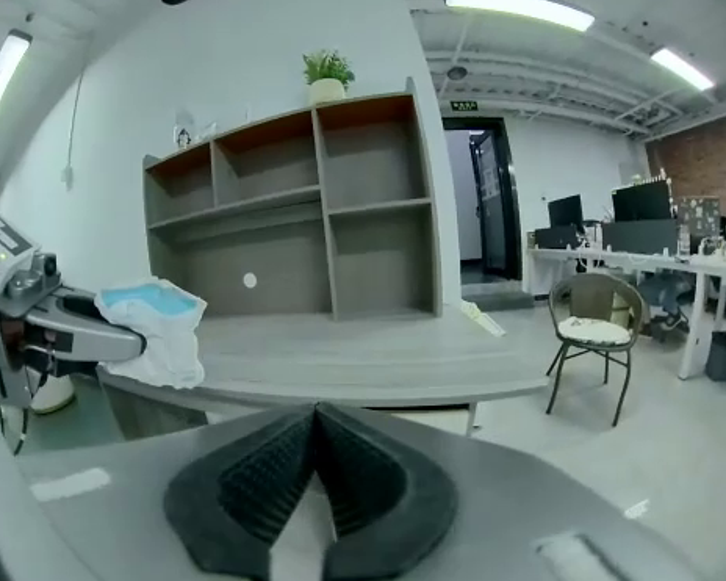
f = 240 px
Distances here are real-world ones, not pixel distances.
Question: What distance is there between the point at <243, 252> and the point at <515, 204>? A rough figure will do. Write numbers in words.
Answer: three hundred eighty-one centimetres

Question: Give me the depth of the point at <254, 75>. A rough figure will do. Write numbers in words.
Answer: fifty-nine centimetres

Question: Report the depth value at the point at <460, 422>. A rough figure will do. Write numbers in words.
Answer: thirty-one centimetres

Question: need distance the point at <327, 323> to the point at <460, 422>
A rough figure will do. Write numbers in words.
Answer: thirty-eight centimetres

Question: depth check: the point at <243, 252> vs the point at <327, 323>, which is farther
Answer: the point at <243, 252>

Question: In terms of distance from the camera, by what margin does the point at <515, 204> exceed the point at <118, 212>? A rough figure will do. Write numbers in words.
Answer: two hundred fifty centimetres

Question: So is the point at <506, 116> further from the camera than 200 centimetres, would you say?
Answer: yes

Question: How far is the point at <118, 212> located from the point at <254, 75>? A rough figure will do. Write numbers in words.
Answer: eighty-six centimetres

